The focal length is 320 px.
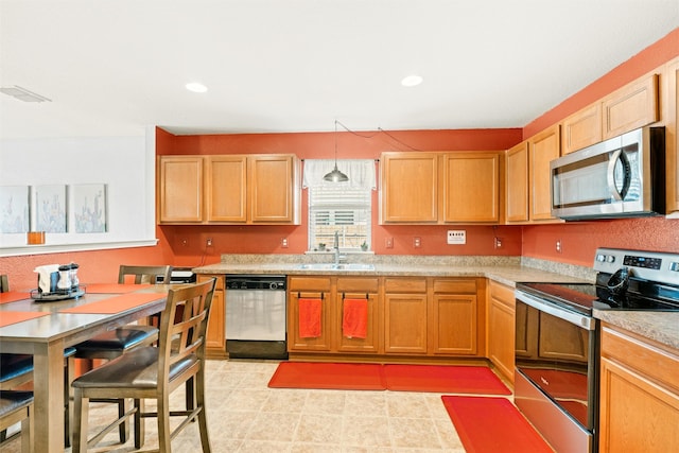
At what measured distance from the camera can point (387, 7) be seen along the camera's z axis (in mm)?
1716

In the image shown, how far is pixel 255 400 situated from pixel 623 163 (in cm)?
290

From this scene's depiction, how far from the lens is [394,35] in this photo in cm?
195

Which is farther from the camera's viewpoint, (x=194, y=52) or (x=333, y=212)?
(x=333, y=212)

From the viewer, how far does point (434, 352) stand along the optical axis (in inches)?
123

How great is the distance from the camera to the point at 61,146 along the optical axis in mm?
4367

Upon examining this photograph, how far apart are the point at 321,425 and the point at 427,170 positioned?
2.59 meters

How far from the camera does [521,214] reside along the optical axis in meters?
3.06

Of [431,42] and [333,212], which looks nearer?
[431,42]

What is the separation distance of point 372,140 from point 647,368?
3.13 meters

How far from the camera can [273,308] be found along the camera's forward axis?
3.21m

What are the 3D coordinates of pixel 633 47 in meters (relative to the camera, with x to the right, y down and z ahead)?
(1.92, -1.17, 2.07)

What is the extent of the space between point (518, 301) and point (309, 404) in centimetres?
177

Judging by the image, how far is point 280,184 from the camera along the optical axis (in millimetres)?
3562

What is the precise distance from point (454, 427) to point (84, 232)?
194 inches

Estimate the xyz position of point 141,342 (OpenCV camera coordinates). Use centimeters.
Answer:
(-130, 76, 208)

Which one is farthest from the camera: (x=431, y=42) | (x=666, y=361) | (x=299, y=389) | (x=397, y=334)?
(x=397, y=334)

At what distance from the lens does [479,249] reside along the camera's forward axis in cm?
374

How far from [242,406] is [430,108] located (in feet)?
10.2

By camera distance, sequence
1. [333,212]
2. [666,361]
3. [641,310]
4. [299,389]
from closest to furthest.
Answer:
1. [666,361]
2. [641,310]
3. [299,389]
4. [333,212]

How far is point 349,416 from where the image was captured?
230 centimetres

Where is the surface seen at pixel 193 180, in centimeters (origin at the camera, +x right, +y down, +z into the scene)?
(-167, -52, 363)

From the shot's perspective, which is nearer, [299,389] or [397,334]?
[299,389]
